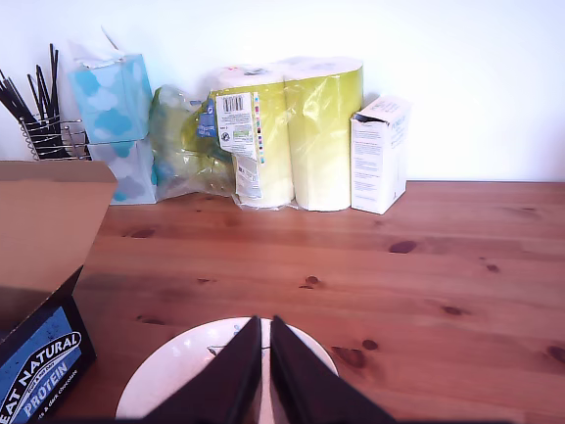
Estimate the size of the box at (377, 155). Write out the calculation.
Physical span ≈ 17.5 cm
Edges: (375, 211), (381, 97)
Span in pixels = √((381 - 375)² + (211 - 97)²) = 114 px
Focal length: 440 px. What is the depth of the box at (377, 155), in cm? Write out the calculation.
Depth = focal length × physical span / span in pixels = 440 × 17.5 / 114 = 67.5 cm
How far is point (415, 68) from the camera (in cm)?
68.9
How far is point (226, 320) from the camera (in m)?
0.466
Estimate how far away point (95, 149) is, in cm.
79.2
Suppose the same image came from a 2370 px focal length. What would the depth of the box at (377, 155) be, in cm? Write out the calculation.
Depth = focal length × physical span / span in pixels = 2370 × 17.5 / 114 = 363.8 cm
